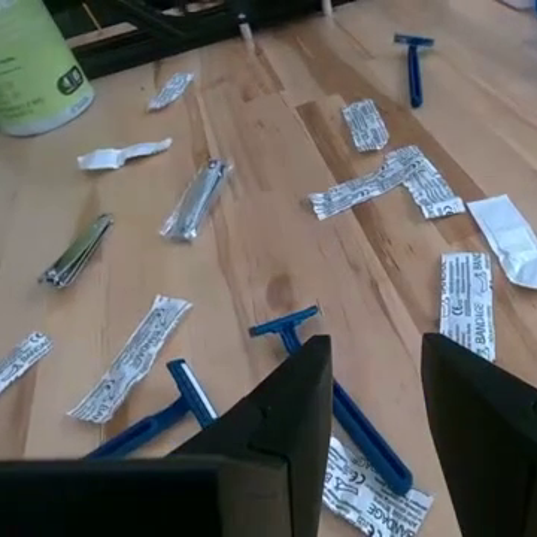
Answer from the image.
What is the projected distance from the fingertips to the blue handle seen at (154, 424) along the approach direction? 10.7 cm
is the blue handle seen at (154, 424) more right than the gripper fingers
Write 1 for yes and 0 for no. 0
